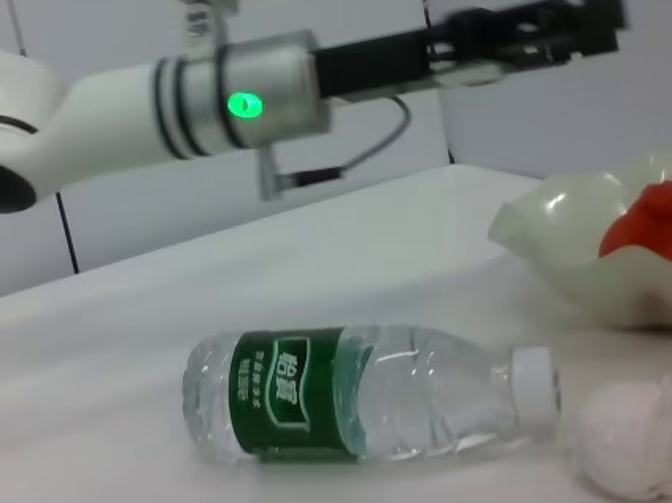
between the cap at column 536, row 376 and the bottle at column 369, row 392, the smaller one irl is the cap.
To place the bottle at column 369, row 392 at the cap at column 536, row 376, the robot would have to move it horizontally to the right in the image.
